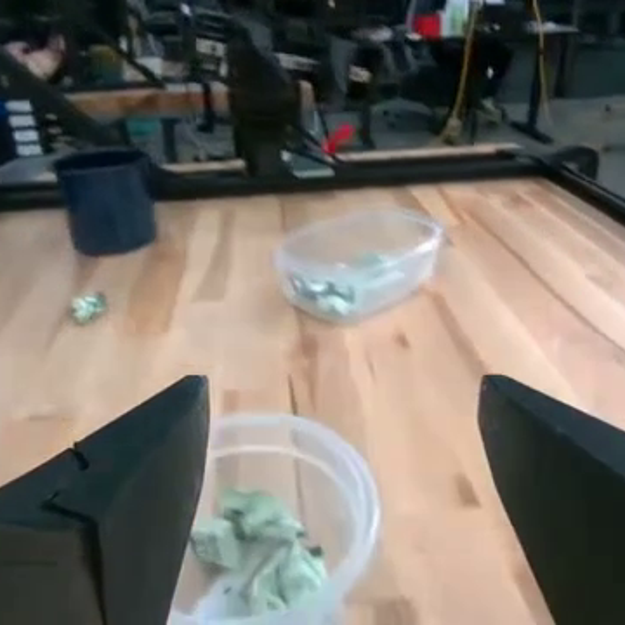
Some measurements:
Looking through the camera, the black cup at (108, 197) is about 0.542 m away.
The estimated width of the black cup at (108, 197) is 0.081 m.
